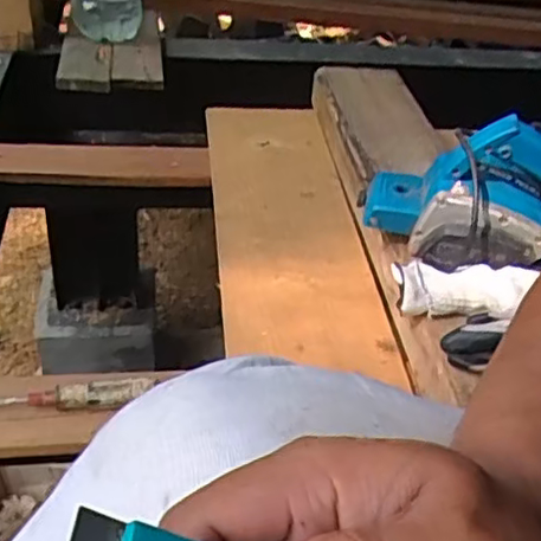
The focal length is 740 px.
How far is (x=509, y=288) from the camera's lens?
79.3 cm

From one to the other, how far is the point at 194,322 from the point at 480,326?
5.358ft

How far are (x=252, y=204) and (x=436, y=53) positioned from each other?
0.844 m

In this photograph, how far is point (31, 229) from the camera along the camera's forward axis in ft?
8.584

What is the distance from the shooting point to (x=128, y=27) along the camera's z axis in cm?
150.4

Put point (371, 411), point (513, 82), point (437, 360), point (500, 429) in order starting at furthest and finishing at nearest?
point (513, 82) > point (437, 360) > point (371, 411) > point (500, 429)

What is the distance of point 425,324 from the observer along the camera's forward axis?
77.9 centimetres

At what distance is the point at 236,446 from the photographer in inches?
11.08

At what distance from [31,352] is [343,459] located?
6.860ft

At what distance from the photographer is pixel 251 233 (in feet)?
3.268

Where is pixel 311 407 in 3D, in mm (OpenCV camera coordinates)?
(17, 57, 304)

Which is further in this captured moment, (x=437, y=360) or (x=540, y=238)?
(x=540, y=238)

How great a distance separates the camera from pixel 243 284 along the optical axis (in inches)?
34.95

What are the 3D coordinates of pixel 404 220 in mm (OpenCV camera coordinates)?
(156, -57, 860)

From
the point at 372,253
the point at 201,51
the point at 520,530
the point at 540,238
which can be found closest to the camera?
the point at 520,530

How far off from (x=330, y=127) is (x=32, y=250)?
161.5 cm

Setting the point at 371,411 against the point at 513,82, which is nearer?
the point at 371,411

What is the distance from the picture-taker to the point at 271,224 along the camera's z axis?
102.4 centimetres

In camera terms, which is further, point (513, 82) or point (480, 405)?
point (513, 82)

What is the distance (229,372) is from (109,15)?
130.0 centimetres

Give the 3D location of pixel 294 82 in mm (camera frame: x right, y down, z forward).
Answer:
(50, -388, 1540)

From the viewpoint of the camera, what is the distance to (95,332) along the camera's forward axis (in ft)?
6.113

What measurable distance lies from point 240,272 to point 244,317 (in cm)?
8.4
